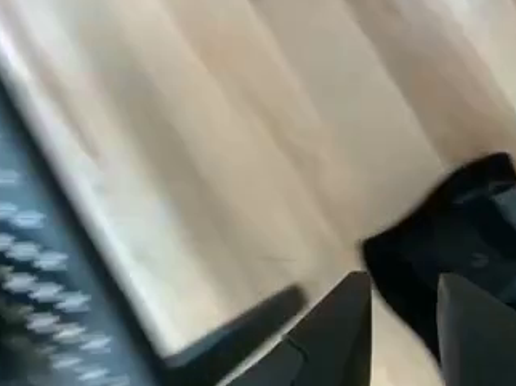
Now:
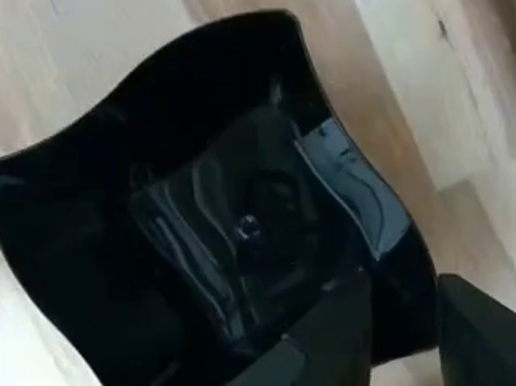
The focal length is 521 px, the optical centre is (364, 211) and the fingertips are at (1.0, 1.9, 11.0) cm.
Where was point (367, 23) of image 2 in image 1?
out of view
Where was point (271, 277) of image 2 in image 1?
[497, 287]
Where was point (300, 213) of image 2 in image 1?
[511, 250]
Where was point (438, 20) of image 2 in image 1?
out of view
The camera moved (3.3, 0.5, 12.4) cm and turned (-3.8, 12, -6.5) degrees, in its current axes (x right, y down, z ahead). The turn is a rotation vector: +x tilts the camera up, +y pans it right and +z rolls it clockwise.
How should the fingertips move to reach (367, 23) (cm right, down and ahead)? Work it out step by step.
Same point in image 1: out of view, so can't triangulate
Depth by eye ≈ 14.2 cm
Right of the camera = (x − centre x) × depth ÷ focal length = (367 − 364) × 14.2 ÷ 521 = 0.1 cm
Down from the camera = (y − centre y) × depth ÷ focal length = (23 − 211) × 14.2 ÷ 521 = -5.1 cm
From the fingertips = (right, down, depth) − fingertips = (0.1, -5.1, 14.2) − (1.0, 1.9, 11.0) = (-0.9, -7.0, 3.2) cm
Between the fingers? no
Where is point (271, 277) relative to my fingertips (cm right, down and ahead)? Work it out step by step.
Same point in image 1: (497, 287)
Lens distortion: small
Corrected for the turn = (497, 287) rotated by (3.8, -12, 6.5) degrees = (378, 258)
Shift in x = 378 − 271 = 107 px
Pixels from centre = 378 − 364 = 14 px
Depth = (focal length × move right − pixels from centre × move ahead) ÷ shift = (521 × 3.3 − 14 × 12.4) ÷ 107 = (1719.3 − 173.6) ÷ 107 = 1545.7 ÷ 107 = 14.4 cm
Right of the camera = (x − centre x) × depth ÷ focal length = (271 − 364) × 14.4 ÷ 521 = -2.6 cm
Down from the camera = (y − centre y) × depth ÷ focal length = (277 − 211) × 14.4 ÷ 521 = 1.8 cm
From the fingertips = (right, down, depth) − fingertips = (-2.6, 1.8, 14.4) − (1.0, 1.9, 11.0) = (-3.6, -0.1, 3.4) cm
Between the fingers? no
